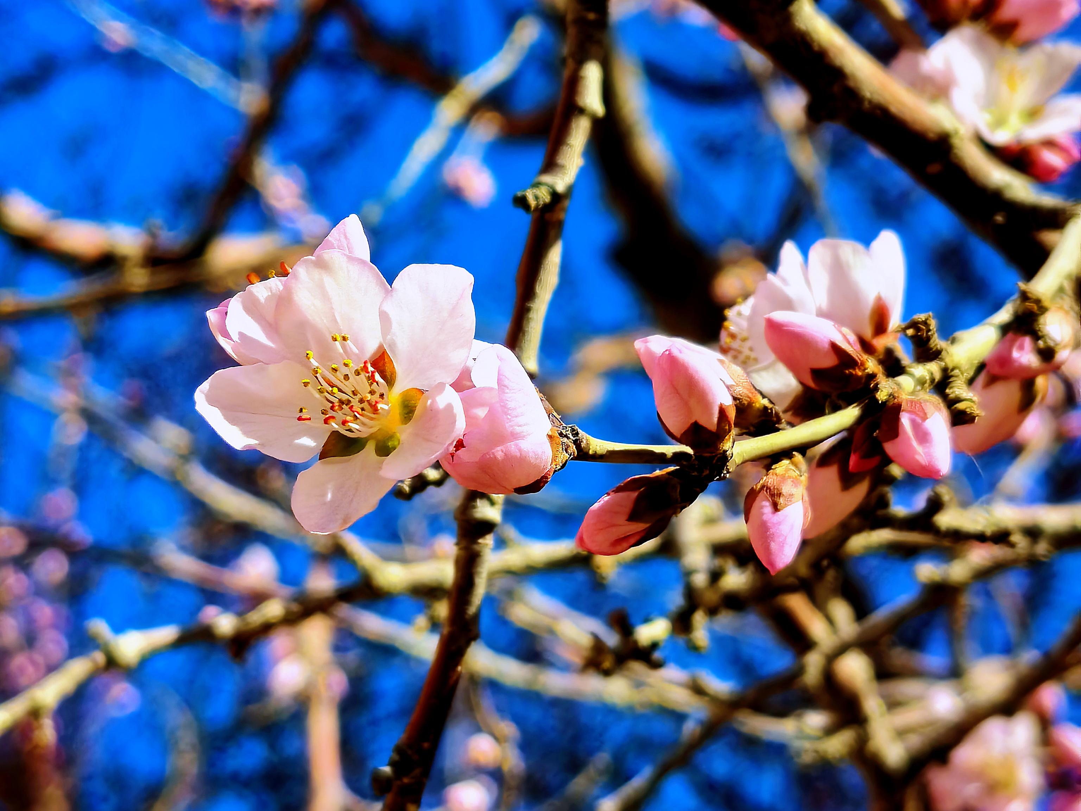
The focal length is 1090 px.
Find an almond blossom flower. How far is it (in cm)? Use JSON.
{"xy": [343, 373], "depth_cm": 14.8}
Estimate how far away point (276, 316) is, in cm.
14.2
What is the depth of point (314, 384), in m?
0.148
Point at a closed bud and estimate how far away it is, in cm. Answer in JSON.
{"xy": [634, 511], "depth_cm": 12.7}
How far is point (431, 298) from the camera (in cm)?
13.4
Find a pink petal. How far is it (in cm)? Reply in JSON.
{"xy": [261, 410], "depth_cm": 14.4}
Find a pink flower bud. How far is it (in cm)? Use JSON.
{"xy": [500, 427], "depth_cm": 12.1}
